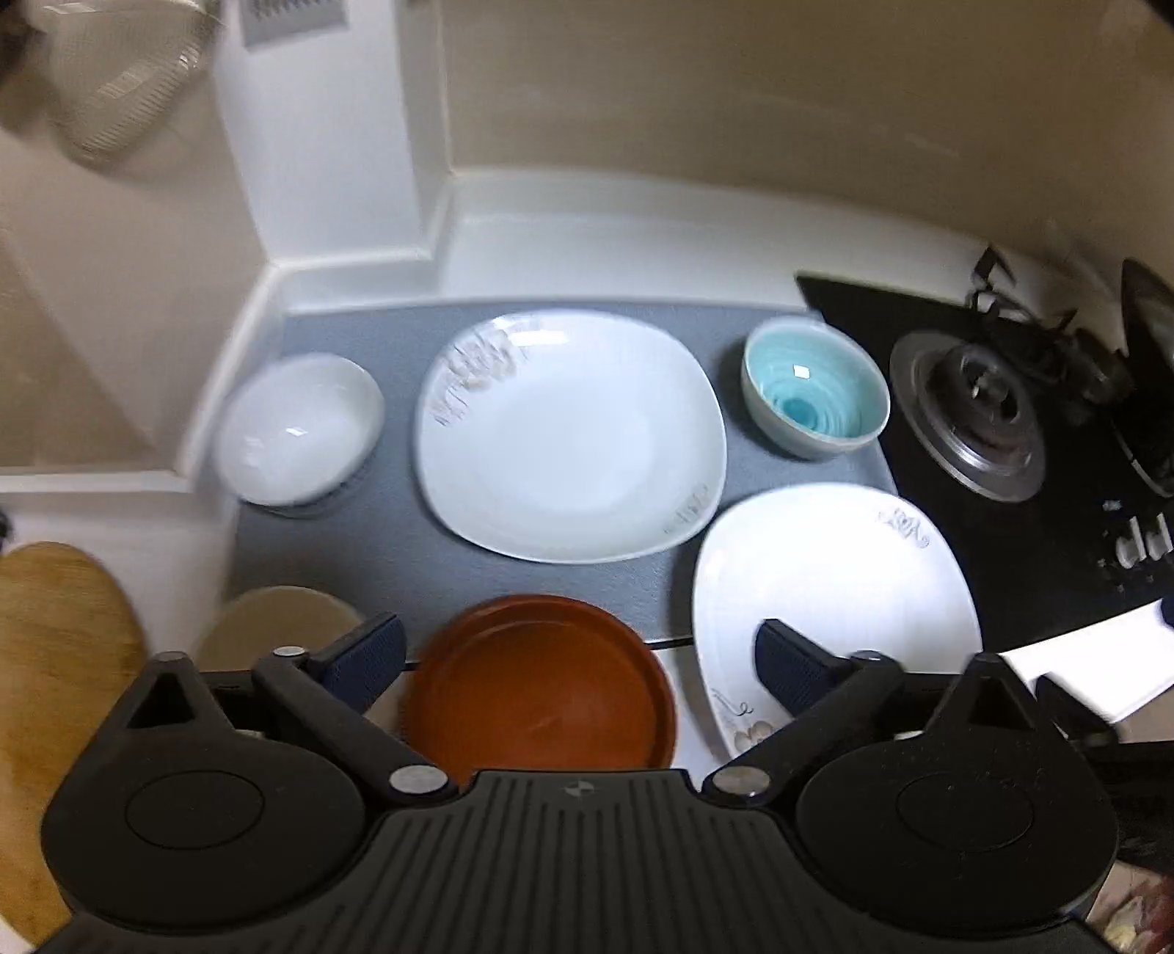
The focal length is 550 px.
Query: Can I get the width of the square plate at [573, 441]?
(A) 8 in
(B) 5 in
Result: A
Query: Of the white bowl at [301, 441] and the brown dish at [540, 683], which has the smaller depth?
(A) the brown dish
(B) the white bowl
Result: A
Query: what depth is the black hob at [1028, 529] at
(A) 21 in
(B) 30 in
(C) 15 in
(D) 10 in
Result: C
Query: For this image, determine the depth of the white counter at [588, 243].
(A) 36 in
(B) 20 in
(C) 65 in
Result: B
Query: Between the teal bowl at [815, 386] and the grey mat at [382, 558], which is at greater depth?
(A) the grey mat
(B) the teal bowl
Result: B
